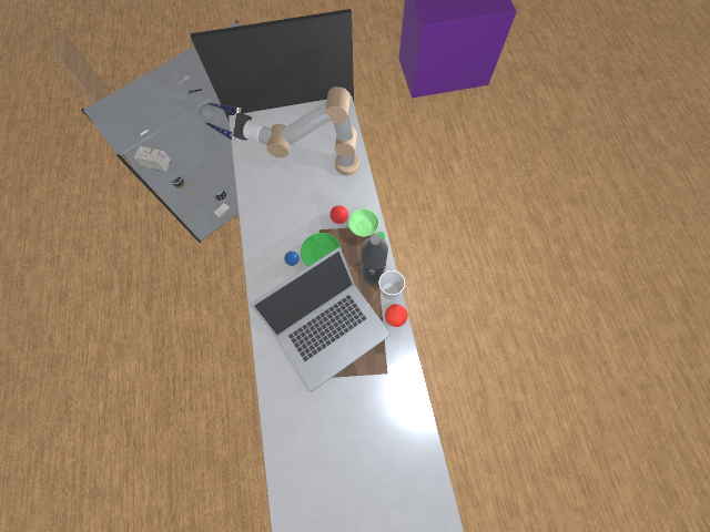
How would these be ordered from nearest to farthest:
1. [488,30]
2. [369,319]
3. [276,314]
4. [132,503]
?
[276,314] < [369,319] < [132,503] < [488,30]

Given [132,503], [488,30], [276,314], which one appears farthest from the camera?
[488,30]

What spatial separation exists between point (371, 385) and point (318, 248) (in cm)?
54.2

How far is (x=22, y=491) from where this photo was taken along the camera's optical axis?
1.874m

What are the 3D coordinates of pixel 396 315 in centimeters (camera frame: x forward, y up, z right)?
(131.6, -17.0, 14.3)

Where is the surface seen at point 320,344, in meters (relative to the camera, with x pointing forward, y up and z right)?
(1.344, -0.274, -0.123)

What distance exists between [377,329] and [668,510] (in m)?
1.728

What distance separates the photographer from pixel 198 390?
2.031 metres

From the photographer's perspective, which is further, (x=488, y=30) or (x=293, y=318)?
(x=488, y=30)

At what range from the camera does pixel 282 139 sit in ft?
4.377

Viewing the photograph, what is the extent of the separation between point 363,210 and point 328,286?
362 mm

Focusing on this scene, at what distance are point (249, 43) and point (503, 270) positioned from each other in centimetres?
173.1

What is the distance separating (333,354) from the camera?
133.2 cm

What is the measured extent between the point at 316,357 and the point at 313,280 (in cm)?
27.0

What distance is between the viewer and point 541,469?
187.1 centimetres

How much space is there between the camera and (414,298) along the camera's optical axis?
219.2 centimetres

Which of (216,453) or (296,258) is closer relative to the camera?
(296,258)

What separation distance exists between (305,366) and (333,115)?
0.861 m

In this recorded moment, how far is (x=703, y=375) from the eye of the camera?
2.016 metres

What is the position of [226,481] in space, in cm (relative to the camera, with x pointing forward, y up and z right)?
(187.5, -105.6, -62.7)

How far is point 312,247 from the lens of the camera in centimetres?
148.5

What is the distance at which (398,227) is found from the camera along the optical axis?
235.7 cm
